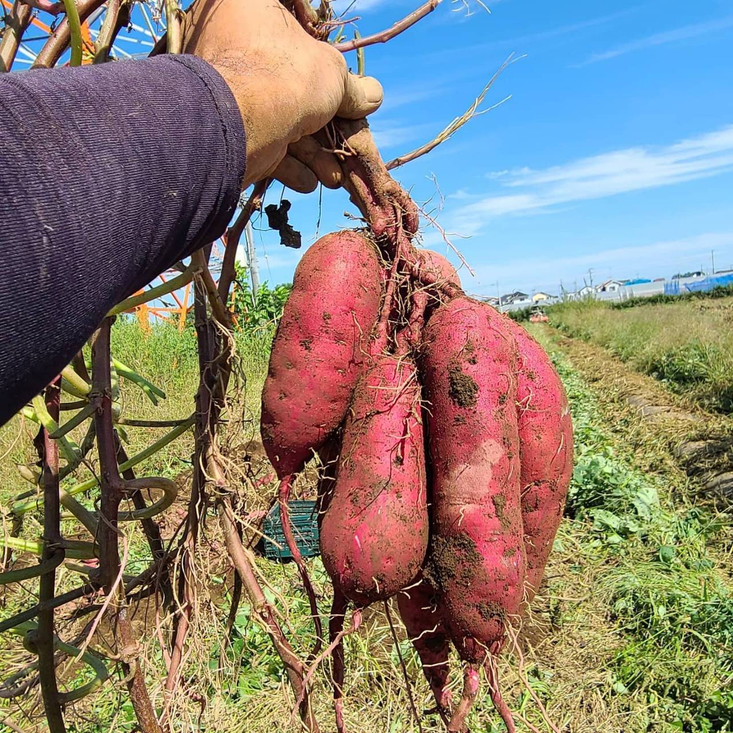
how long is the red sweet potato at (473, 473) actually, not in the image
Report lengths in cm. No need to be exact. I'd guess 22 cm.
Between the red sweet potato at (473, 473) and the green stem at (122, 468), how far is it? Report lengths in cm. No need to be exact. About 23 cm.
